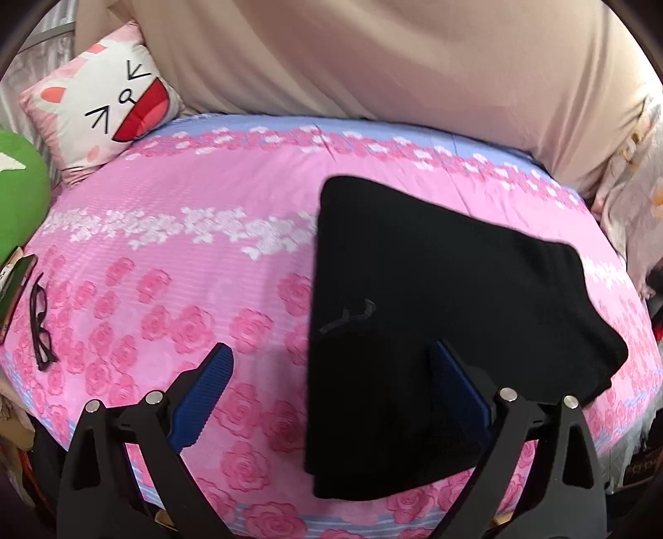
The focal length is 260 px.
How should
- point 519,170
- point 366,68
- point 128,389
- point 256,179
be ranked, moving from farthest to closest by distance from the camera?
1. point 519,170
2. point 366,68
3. point 256,179
4. point 128,389

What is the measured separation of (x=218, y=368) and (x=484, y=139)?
2.243 ft

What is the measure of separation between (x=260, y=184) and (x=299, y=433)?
0.29m

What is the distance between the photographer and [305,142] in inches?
16.04

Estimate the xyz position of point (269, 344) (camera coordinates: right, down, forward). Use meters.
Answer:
(-0.044, 0.055, 0.181)

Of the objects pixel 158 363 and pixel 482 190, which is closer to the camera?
pixel 158 363

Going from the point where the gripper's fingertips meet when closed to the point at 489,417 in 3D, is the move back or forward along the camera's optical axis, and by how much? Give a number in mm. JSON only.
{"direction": "back", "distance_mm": 72}

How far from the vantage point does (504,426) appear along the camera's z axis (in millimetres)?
50

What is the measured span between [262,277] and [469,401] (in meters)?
0.19

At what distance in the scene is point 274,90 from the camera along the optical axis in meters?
0.45

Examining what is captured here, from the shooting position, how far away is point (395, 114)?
18.65 inches

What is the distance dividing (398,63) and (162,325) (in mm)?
536

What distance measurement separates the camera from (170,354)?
166mm

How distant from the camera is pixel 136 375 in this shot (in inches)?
5.84

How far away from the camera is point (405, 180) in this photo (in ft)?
1.13

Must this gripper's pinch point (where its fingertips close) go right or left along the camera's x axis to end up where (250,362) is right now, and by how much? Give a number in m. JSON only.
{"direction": "left", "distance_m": 0.057}

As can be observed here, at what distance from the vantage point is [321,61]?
1.225 ft

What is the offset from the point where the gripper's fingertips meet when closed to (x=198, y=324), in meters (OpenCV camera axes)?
(-0.107, 0.009, 0.056)

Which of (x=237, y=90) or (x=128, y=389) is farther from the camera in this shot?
(x=237, y=90)

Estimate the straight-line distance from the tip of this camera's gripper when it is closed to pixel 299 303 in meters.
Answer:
0.08

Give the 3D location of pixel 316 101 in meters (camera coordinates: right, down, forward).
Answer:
(-0.029, -0.372, 0.475)

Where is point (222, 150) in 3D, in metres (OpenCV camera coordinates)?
(-0.187, -0.211, 0.385)

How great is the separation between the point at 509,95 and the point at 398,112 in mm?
260

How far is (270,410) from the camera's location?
0.15 metres

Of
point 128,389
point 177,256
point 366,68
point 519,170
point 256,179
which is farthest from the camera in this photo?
point 519,170

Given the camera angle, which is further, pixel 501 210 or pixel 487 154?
pixel 487 154

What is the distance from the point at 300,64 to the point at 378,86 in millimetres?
164
